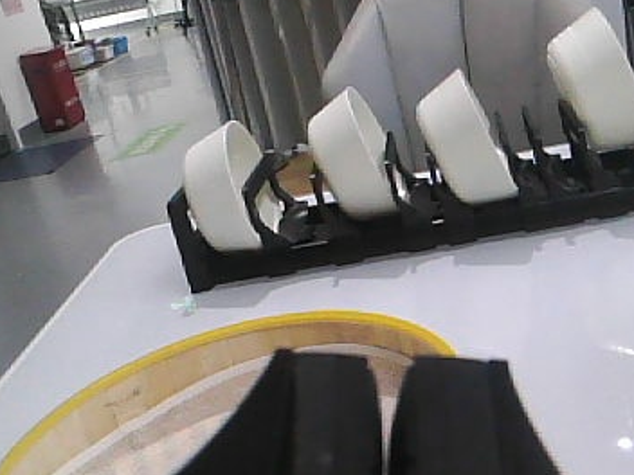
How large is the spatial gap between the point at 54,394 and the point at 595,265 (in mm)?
388

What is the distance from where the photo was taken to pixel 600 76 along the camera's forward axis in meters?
0.660

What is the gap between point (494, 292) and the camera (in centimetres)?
61.1

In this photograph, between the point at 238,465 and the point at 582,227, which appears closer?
the point at 238,465

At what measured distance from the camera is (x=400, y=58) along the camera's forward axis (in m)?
1.562

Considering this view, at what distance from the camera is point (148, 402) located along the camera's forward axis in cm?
49.4

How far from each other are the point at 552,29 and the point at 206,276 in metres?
0.919

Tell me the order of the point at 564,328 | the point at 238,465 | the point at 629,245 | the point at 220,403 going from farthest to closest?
the point at 629,245 → the point at 564,328 → the point at 220,403 → the point at 238,465

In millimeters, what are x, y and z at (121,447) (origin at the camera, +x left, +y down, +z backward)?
(101, 110, -476)

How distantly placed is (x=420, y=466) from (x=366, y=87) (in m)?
1.477

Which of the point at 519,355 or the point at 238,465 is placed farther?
the point at 519,355

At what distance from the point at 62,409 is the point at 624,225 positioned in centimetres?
42.8

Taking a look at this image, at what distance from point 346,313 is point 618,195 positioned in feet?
0.991

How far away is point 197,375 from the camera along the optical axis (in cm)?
50.4

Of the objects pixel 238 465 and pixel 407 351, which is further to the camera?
pixel 407 351

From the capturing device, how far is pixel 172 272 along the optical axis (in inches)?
31.80

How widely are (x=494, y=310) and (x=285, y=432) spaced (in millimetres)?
509

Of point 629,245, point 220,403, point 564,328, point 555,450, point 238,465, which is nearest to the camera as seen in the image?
point 238,465

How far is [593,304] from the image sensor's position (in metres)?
0.559

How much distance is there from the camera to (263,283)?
731 millimetres

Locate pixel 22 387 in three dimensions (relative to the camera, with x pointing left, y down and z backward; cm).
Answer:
(20.8, 10.7, -65.5)

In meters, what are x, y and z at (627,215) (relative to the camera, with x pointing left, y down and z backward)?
(-0.245, -0.018, -0.682)

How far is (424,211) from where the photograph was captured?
719 millimetres
